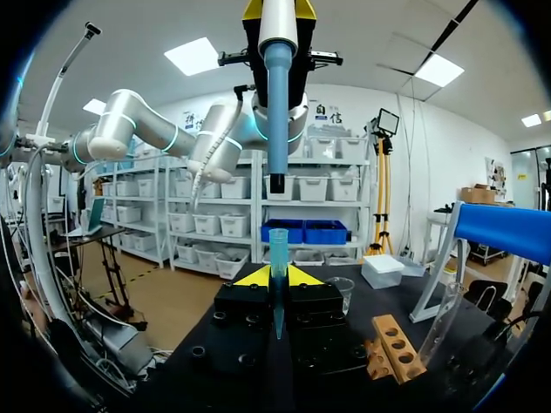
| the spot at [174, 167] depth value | 216 cm |
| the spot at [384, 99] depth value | 204 cm |
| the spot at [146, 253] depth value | 221 cm |
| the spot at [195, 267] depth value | 201 cm |
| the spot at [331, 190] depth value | 174 cm |
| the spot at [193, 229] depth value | 211 cm |
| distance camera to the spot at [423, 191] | 206 cm |
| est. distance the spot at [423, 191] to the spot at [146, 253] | 423 cm |
